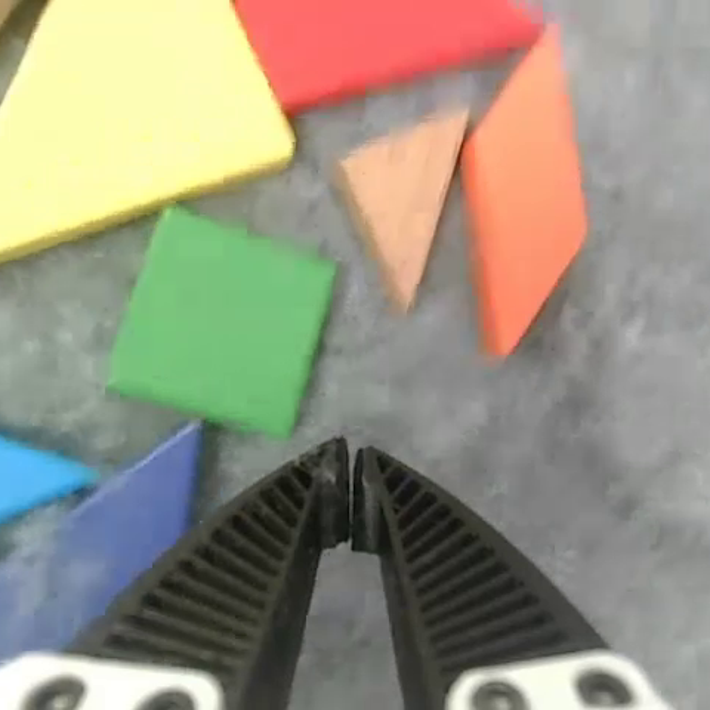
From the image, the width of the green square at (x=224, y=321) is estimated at 35 millimeters.
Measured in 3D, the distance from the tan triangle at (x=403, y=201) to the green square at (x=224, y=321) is 48 millimeters.
